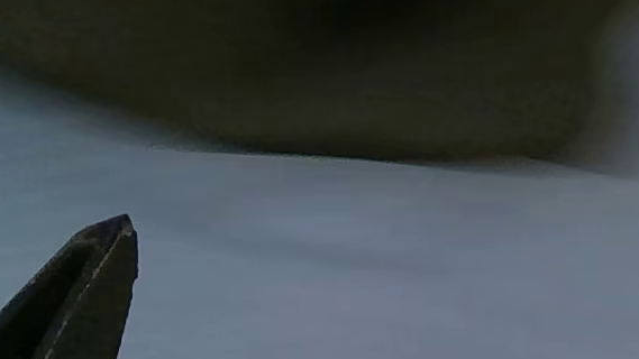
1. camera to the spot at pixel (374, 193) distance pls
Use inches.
10.0 in.
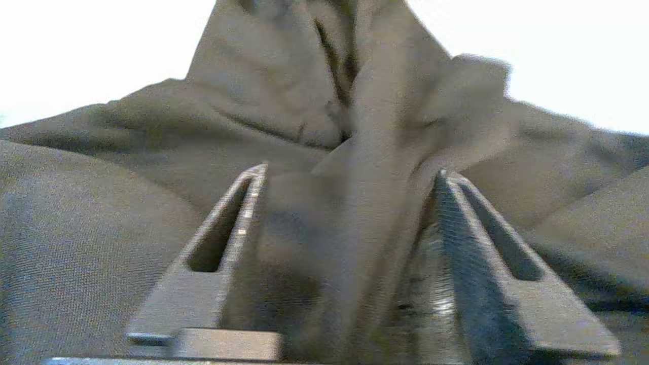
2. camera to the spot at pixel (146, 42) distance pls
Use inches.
10.6 in.
